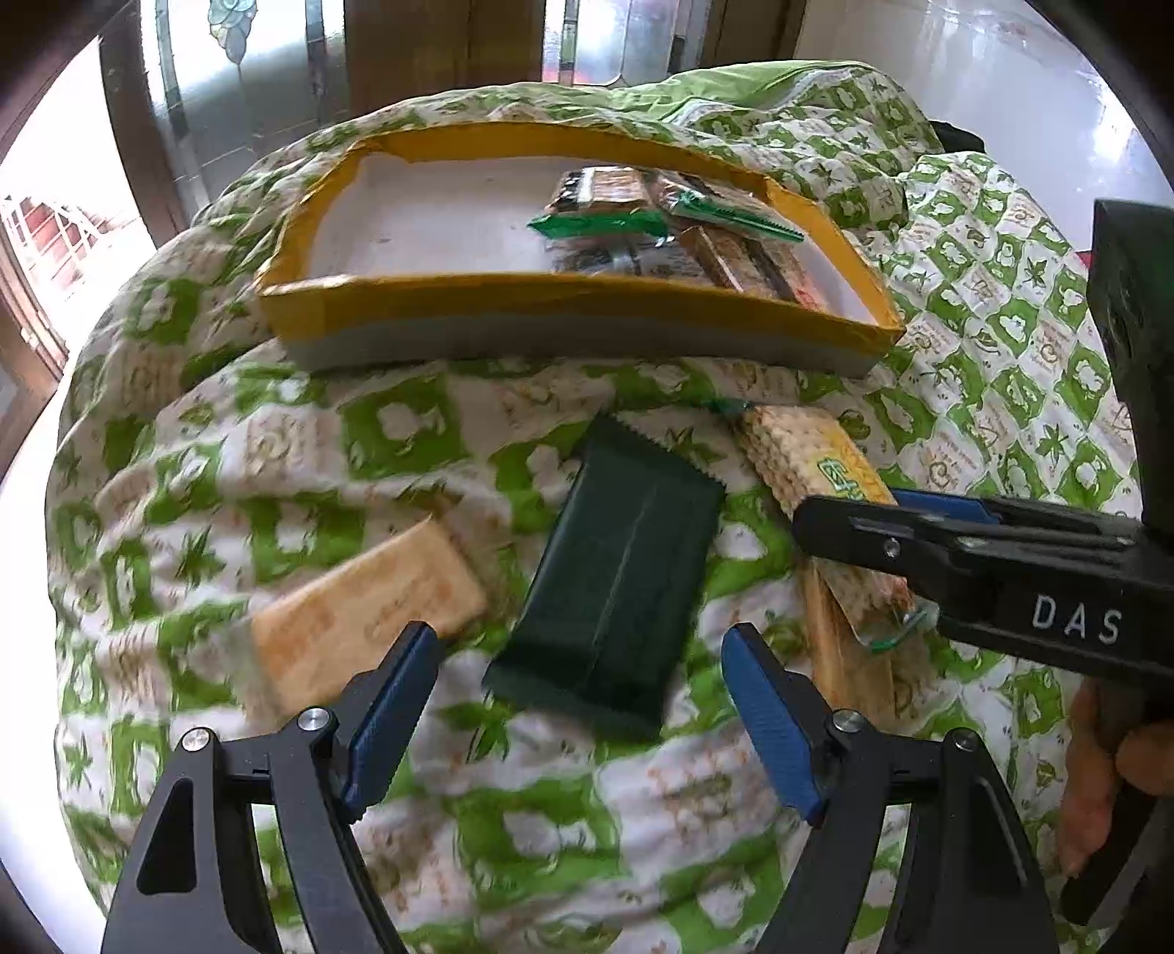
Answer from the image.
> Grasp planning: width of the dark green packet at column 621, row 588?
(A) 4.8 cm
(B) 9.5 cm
A
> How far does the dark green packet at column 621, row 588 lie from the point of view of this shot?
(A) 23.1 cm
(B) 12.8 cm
B
